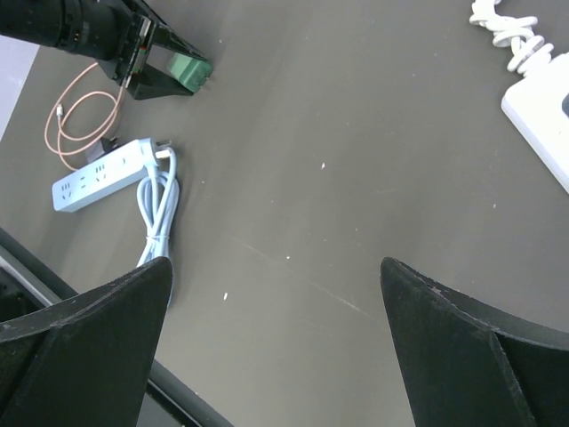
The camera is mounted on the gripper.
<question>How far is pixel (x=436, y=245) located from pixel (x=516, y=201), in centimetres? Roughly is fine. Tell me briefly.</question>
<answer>Straight line: 8 cm.</answer>
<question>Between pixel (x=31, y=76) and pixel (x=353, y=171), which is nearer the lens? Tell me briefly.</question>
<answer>Pixel (x=353, y=171), it seems.</answer>
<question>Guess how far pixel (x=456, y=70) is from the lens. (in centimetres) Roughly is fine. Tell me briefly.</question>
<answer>34 cm or so.</answer>
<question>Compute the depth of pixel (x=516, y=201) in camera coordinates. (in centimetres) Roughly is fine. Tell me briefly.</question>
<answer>Close to 30 cm.</answer>
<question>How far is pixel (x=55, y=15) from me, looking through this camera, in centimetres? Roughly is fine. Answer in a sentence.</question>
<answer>I'd say 32 cm.</answer>
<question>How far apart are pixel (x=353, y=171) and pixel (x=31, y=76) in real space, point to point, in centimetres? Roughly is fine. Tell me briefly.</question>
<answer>About 61 cm.</answer>
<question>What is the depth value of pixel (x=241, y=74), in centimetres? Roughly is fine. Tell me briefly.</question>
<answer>Roughly 44 cm.</answer>
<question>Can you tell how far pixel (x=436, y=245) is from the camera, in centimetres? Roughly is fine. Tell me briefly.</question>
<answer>Close to 32 cm.</answer>
